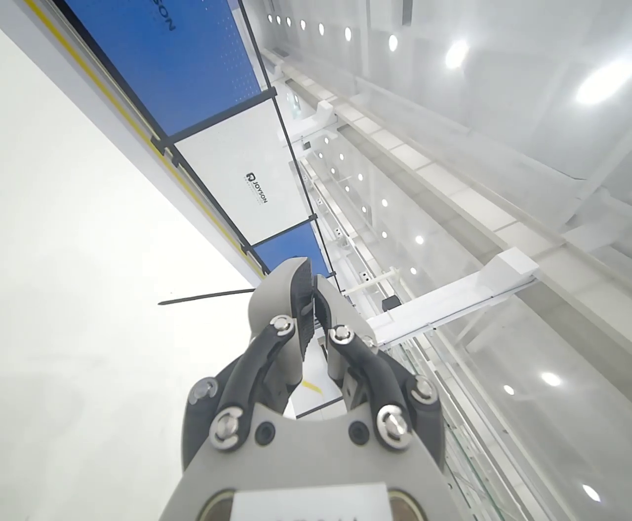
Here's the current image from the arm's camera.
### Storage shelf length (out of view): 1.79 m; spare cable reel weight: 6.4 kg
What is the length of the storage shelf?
1.79 m

### Camera distance of the point located at column 74, row 247? [feet]
Around 0.7 ft

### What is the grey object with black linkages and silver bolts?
It is a robot gripper with two fingers.

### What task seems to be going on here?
No clear task is visible; the gripper does not plainly appear to be handling anything.

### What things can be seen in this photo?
A robot gripper, blue and white panels, ceiling lights, white beams, and a large white surface

